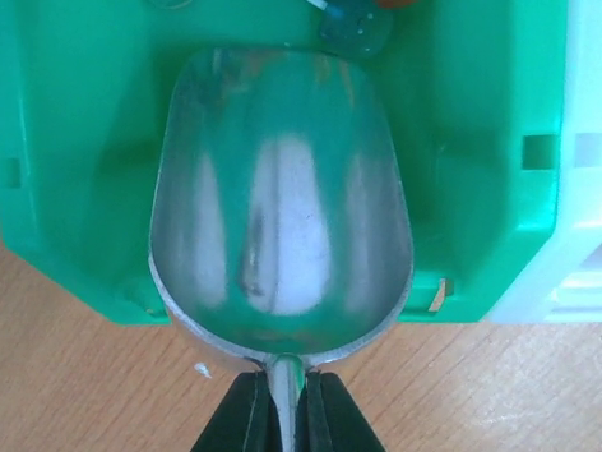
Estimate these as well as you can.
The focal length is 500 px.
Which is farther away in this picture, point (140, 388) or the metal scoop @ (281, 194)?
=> point (140, 388)
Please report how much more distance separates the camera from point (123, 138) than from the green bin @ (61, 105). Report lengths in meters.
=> 0.027 m
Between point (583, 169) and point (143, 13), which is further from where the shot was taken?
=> point (143, 13)
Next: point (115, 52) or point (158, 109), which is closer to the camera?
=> point (115, 52)
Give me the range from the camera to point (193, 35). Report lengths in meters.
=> 0.169 m
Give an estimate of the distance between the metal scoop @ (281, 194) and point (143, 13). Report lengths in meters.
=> 0.085 m
